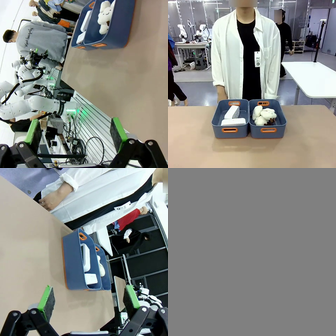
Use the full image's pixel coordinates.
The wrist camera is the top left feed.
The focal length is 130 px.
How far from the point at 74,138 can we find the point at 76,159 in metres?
0.163

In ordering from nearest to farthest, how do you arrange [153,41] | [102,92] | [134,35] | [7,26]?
[153,41]
[134,35]
[102,92]
[7,26]

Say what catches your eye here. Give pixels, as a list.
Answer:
- clocks (83, 27)

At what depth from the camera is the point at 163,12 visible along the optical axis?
0.285 meters

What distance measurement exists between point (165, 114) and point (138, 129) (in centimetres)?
9.5

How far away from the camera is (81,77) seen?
2.441 ft

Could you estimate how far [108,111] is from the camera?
45.8cm

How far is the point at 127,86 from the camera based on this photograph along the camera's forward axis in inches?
15.41

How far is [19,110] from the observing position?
2.744ft

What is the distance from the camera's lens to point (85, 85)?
0.673 metres

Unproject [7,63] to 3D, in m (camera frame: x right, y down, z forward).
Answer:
(-3.105, -0.858, 4.461)

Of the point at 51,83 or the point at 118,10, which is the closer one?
the point at 118,10

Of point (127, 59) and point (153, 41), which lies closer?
point (153, 41)

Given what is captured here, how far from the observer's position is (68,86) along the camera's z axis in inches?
93.67

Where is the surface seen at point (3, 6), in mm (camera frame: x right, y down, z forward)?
(-3540, -3436, 3981)

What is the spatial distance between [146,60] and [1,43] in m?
5.515

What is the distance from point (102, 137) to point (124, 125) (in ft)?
1.182

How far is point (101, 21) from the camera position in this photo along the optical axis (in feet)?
1.499
